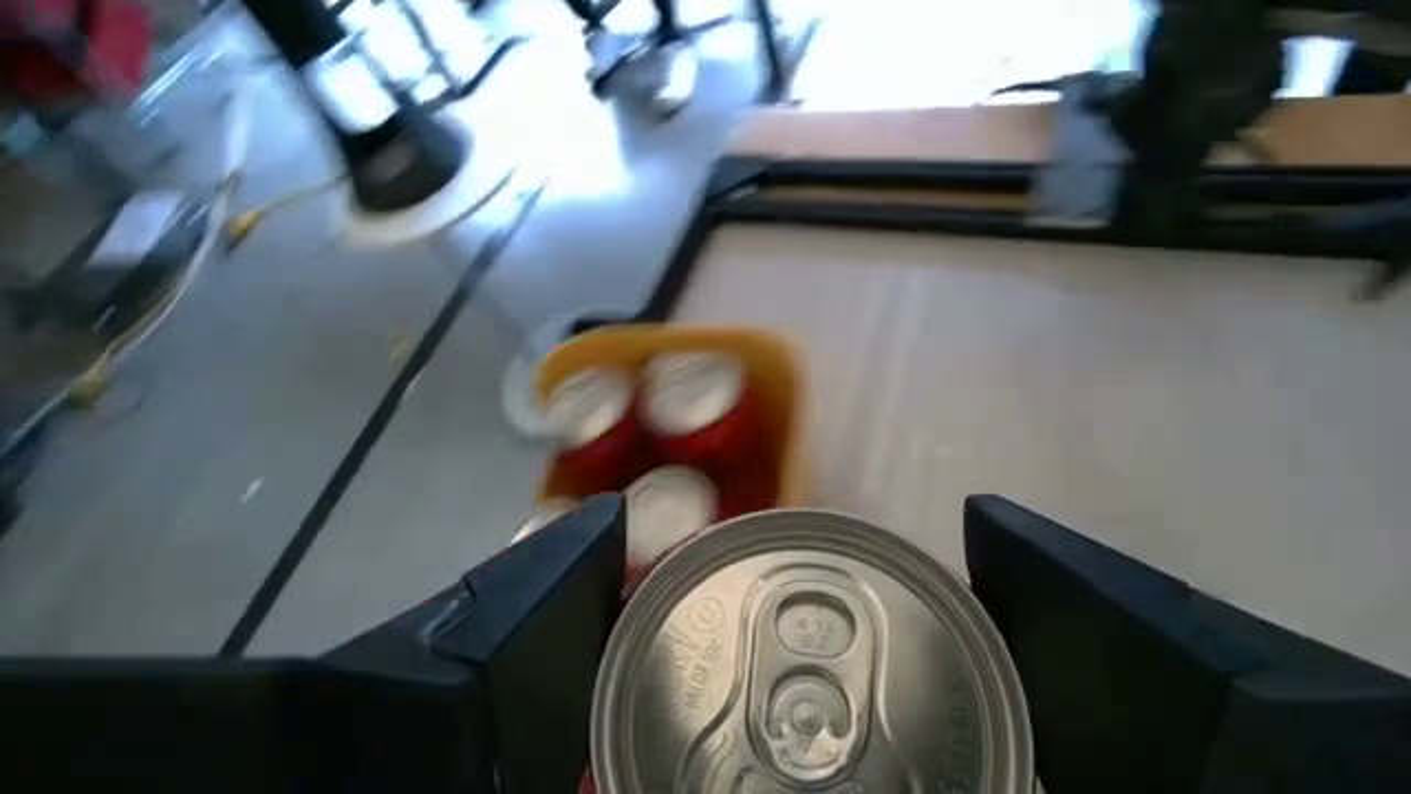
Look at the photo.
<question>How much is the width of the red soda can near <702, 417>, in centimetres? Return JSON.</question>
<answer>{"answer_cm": 6.8}</answer>
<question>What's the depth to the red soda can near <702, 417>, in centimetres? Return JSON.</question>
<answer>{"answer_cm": 40.3}</answer>
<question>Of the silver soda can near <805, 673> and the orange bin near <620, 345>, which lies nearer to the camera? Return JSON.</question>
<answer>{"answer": "silver soda can"}</answer>
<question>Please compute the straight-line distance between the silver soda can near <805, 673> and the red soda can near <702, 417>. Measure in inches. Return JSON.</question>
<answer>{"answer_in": 12.5}</answer>
